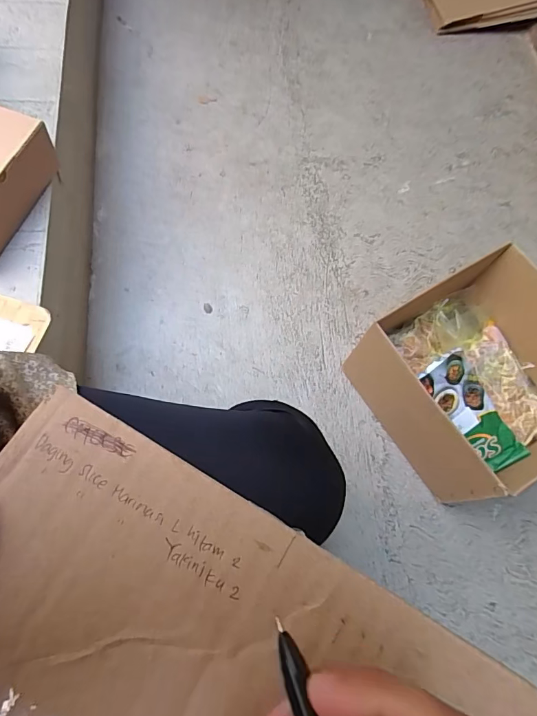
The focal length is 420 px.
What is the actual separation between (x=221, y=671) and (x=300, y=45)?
1.365 m

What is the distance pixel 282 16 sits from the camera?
1158 millimetres

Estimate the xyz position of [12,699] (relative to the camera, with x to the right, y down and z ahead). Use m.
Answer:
(-0.086, 0.113, 0.133)

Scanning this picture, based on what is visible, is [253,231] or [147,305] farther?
[253,231]

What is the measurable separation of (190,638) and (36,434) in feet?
0.314

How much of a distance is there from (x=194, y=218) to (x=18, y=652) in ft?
2.934

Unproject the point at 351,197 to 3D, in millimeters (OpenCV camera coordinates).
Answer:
(187, -374, 1006)

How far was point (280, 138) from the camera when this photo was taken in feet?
3.414

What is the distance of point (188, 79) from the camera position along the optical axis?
1057 mm

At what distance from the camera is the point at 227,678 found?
0.143 metres

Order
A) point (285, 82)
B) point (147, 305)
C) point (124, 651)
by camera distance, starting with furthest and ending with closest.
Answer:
point (285, 82)
point (147, 305)
point (124, 651)

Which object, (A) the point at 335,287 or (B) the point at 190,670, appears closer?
(B) the point at 190,670

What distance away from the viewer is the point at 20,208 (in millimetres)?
585

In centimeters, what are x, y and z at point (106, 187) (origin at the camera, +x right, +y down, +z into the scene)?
(-35.7, -36.8, 90.2)

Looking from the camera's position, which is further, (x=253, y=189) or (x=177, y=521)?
(x=253, y=189)

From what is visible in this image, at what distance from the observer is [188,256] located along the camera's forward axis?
2.958 ft

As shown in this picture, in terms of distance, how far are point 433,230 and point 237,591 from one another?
99.2cm

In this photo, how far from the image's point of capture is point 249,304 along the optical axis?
2.897ft

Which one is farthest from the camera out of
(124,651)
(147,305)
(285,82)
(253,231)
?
(285,82)

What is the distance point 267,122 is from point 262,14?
0.355 metres

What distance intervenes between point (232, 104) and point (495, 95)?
69.0 centimetres

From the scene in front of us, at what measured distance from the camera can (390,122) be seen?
1.089m

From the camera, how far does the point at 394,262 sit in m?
0.957
